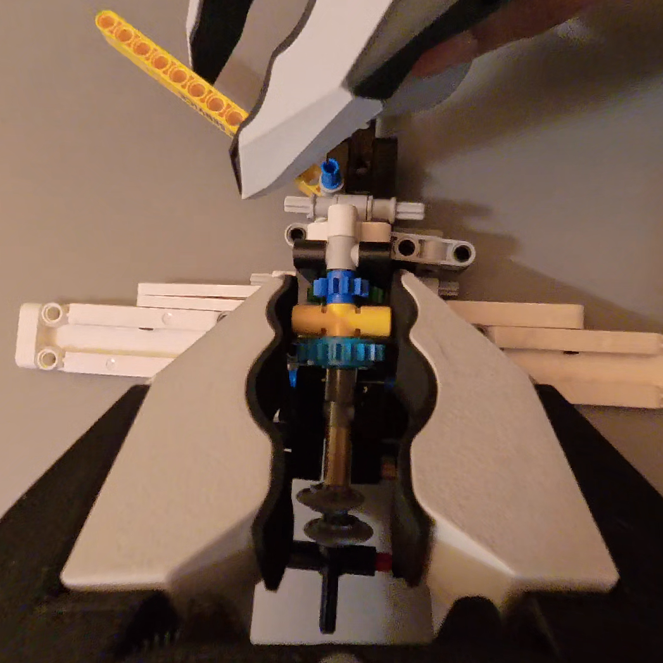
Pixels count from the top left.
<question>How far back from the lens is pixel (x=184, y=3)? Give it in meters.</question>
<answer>0.220 m.</answer>
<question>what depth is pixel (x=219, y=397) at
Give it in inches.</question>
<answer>3.7 in.</answer>
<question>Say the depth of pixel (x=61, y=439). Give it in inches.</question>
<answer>7.2 in.</answer>
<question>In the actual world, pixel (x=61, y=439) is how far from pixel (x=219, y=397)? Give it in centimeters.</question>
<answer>12.0 cm.</answer>
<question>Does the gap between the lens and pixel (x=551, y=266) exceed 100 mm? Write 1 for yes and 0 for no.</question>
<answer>1</answer>
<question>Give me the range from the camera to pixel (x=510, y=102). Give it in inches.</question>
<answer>7.7 in.</answer>
